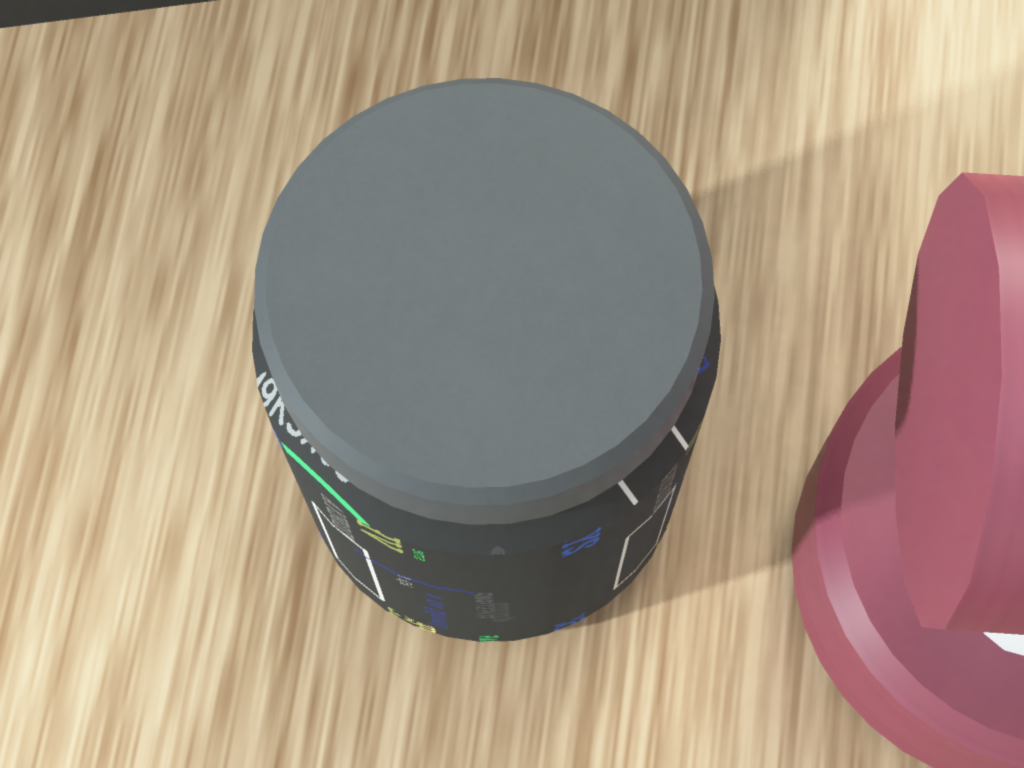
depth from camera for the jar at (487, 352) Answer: 24.7 centimetres
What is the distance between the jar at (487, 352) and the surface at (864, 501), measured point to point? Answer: 9.0 centimetres
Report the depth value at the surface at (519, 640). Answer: 33.1 centimetres
